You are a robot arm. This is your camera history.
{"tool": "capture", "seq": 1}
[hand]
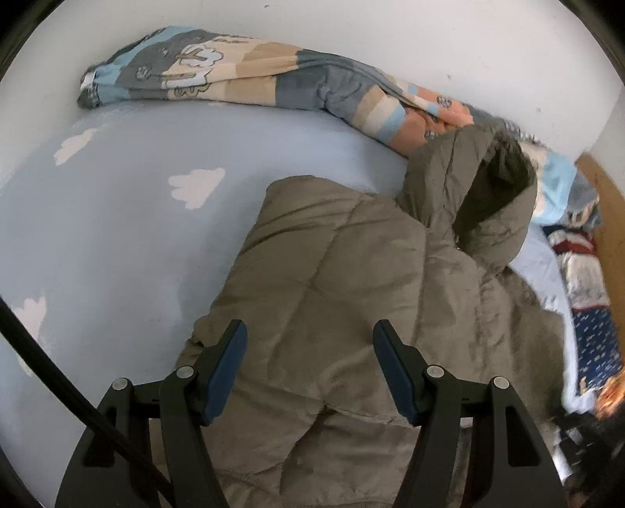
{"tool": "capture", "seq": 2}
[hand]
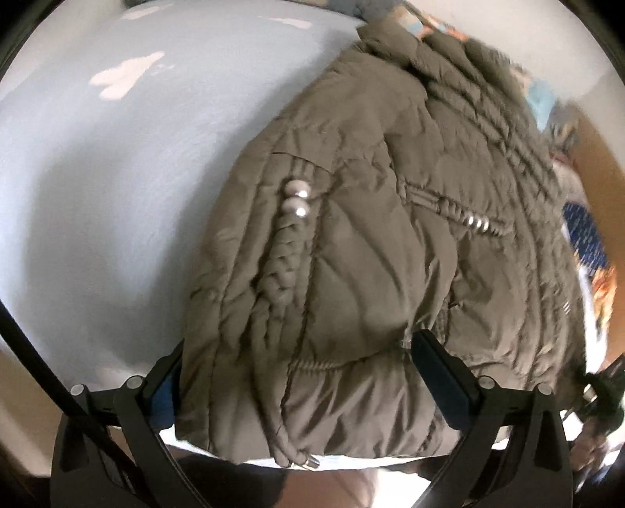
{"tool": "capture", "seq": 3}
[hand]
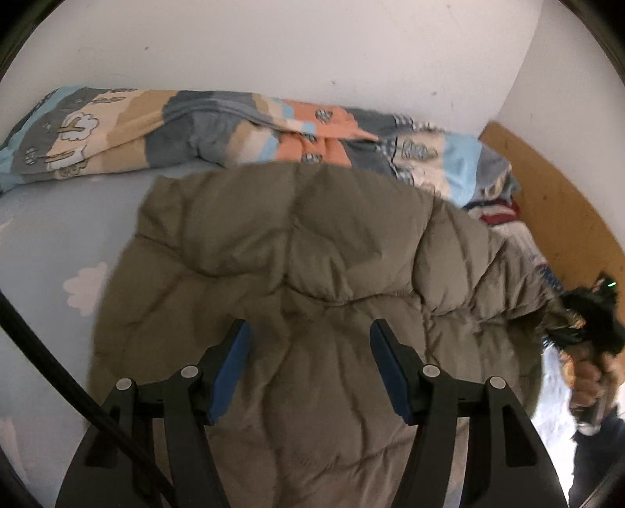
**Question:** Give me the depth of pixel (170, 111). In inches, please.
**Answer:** Roughly 13.7 inches.

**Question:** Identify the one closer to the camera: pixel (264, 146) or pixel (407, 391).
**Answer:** Pixel (407, 391).

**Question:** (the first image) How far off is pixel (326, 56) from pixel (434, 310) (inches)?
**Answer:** Roughly 20.4 inches.

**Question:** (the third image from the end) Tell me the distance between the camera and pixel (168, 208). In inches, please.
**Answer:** Roughly 9.9 inches.

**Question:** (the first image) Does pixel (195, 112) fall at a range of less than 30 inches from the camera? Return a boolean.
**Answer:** True

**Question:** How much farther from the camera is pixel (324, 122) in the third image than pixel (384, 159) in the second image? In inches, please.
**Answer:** 15.0 inches.

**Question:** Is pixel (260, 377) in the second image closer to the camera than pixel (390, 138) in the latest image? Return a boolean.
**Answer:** True

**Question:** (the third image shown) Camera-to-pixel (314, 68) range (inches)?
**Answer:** Roughly 26.6 inches.

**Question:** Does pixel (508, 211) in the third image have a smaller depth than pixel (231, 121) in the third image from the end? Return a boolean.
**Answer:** False

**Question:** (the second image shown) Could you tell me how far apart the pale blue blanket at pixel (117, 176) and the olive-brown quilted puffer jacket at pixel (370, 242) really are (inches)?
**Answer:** Roughly 6.4 inches.

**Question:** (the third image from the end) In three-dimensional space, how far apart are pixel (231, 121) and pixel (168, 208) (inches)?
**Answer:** Roughly 9.7 inches.

